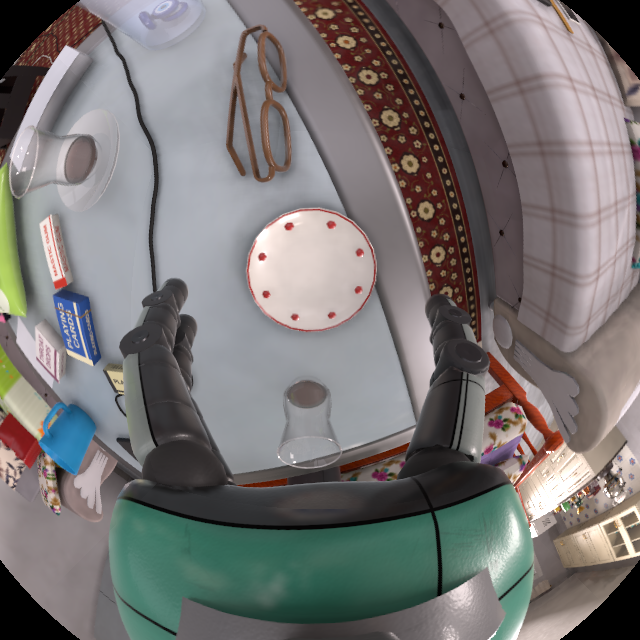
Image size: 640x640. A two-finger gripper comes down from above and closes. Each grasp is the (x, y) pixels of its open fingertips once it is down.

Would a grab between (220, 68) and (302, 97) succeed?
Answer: Yes

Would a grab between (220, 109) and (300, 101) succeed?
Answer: Yes

